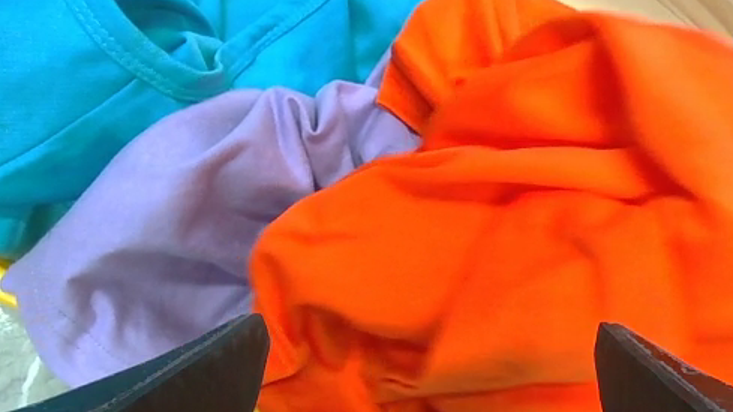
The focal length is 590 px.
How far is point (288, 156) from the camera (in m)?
0.254
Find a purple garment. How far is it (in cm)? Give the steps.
Location: (141, 270)
Edge pixels: (47, 365), (339, 81)
Apparent span = √((339 − 47)² + (365 − 81)²) = 407 px
Physical span ≈ 17.7 cm
Distance from the camera = focal length × physical span / apparent span = 590 × 17.7 / 407 = 25.7 cm
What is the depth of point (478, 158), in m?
0.203
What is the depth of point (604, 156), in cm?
19.5
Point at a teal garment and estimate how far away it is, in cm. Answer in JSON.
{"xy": [131, 27], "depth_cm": 20.3}
